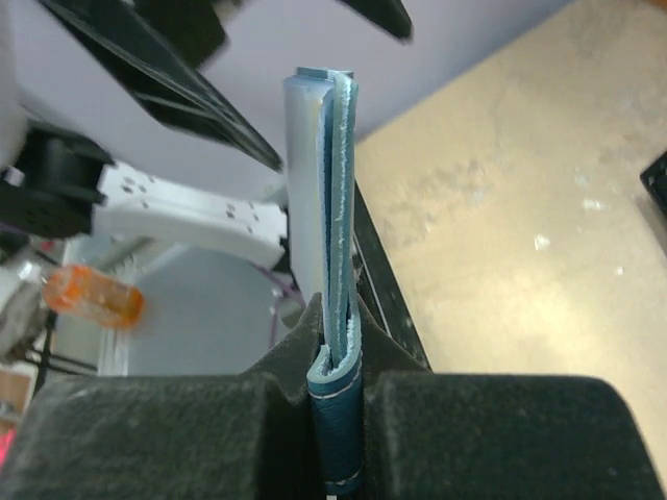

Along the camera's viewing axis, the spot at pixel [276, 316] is sixty-three centimetres out.
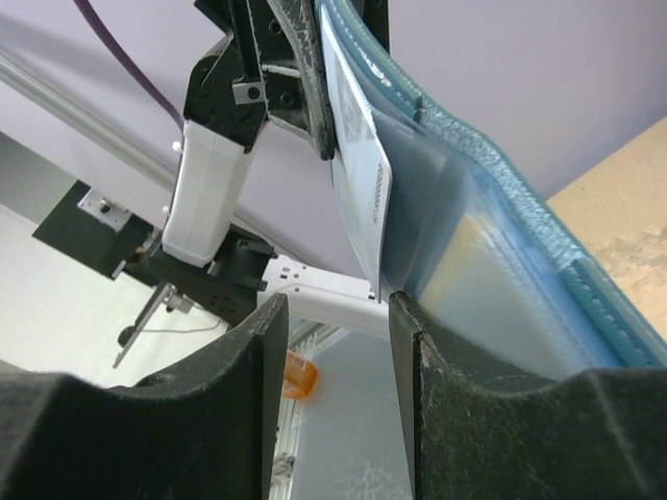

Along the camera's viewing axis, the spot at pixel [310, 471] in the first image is seven centimetres out.
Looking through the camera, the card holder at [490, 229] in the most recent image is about eight centimetres away.
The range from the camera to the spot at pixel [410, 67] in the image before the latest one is sixty-seven centimetres.
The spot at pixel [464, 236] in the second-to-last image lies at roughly fifty-four centimetres from the camera.
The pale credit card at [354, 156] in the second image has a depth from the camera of eleven centimetres.
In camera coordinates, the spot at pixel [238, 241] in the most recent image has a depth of forty-nine centimetres.
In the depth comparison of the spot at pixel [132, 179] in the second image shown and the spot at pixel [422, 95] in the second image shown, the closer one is the spot at pixel [422, 95] in the second image shown.
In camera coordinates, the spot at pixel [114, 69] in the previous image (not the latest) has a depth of eighteen centimetres.
